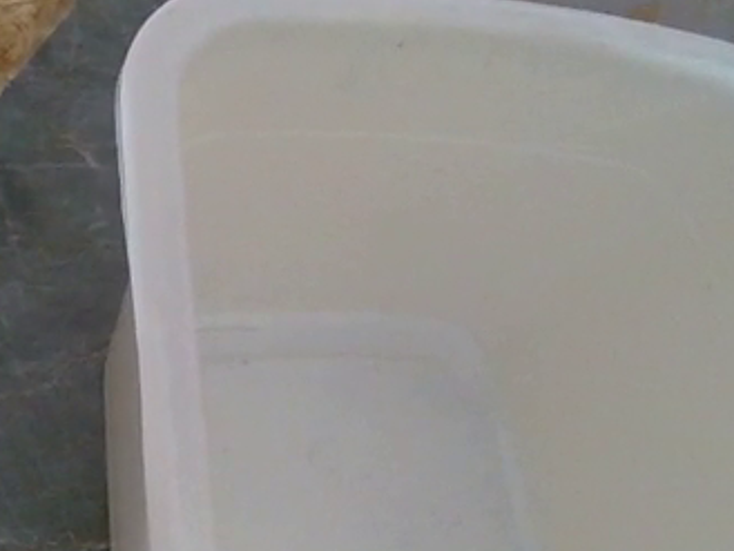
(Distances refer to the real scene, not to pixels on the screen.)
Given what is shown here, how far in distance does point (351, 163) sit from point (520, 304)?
0.144 meters

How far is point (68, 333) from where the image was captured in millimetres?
355

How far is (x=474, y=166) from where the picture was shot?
0.328 metres

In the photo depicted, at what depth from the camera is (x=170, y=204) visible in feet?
0.644

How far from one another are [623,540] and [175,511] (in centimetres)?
26.1

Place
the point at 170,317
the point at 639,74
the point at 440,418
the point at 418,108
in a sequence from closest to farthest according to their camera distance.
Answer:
the point at 170,317 → the point at 418,108 → the point at 639,74 → the point at 440,418

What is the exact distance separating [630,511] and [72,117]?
0.299 metres

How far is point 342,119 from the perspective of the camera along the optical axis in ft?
0.895

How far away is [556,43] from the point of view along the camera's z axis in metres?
0.276

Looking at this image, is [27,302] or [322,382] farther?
[322,382]

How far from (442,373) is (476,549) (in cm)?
7.9

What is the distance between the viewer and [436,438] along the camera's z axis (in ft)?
1.290

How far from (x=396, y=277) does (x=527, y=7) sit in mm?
139

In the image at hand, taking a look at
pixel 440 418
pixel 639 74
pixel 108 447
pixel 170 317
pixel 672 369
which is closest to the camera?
pixel 170 317

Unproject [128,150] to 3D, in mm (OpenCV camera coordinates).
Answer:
(-55, -29, 199)

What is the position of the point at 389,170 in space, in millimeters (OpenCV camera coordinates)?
(7, -35, 308)

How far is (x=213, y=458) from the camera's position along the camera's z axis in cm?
34.4

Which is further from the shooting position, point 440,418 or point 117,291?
point 440,418

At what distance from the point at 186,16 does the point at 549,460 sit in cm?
26.1

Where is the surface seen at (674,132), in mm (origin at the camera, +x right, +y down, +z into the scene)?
(105, -48, 332)

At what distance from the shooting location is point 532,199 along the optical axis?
0.367m

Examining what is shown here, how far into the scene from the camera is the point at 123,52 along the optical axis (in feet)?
1.402

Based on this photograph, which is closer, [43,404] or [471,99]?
[471,99]
